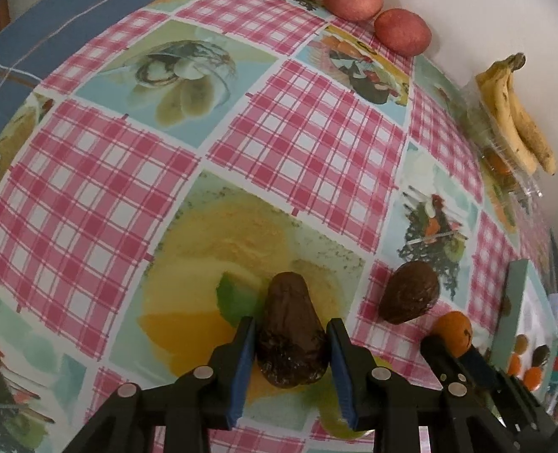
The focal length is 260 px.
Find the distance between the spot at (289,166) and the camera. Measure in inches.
roughly 6.1 inches
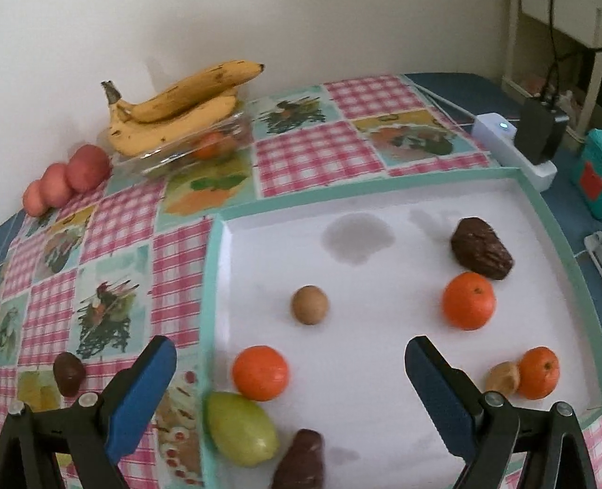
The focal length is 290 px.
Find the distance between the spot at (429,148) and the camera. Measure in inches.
roughly 10.8 inches
